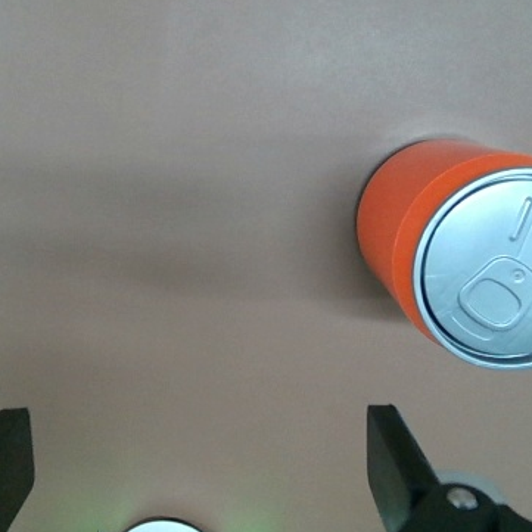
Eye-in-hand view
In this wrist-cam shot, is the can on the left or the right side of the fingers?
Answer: Right
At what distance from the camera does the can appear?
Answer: ~44.8 centimetres
